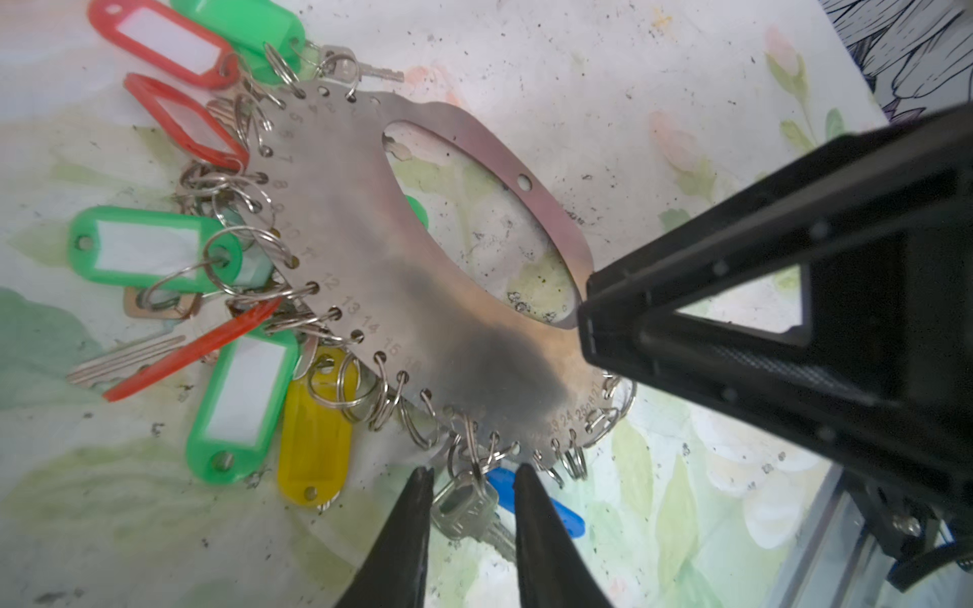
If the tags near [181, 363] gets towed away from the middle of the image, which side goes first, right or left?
left
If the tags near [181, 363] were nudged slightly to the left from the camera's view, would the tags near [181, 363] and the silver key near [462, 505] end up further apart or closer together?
further apart
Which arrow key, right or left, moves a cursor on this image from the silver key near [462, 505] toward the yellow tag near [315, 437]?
left
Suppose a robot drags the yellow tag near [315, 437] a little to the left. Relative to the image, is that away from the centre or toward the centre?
away from the centre
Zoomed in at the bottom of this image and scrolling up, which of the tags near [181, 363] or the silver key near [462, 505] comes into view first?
the silver key
